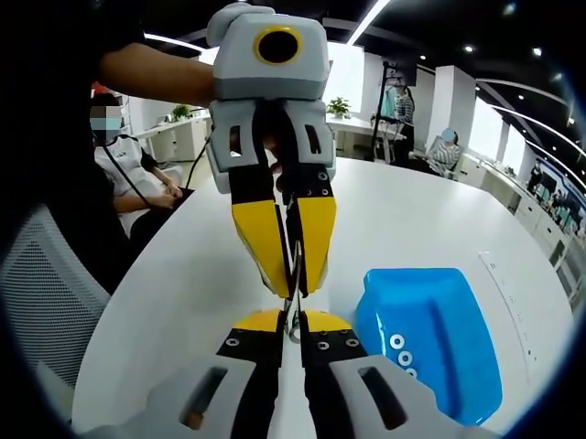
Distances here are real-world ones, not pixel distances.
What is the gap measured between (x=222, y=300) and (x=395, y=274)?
168 millimetres

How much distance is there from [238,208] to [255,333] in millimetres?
61

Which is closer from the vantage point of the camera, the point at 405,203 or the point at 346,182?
the point at 405,203

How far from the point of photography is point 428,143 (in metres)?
3.110

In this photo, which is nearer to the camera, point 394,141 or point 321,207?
point 321,207

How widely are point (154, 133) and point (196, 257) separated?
2.732m

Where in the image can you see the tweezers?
[297,300]

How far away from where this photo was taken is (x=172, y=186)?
2.479ft

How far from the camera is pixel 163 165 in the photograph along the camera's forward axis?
2763mm

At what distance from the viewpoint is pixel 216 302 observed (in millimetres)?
174

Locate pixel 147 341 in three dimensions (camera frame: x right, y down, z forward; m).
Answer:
(-0.141, 0.114, 0.121)

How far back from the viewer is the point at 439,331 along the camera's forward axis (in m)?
0.139

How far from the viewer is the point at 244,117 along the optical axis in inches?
4.21

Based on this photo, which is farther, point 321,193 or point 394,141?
point 394,141

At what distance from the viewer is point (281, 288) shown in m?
0.096

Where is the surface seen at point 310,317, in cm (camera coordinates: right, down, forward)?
(0.9, 5.1, 9.5)

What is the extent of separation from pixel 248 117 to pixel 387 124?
2.072 meters

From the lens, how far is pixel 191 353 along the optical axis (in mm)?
125
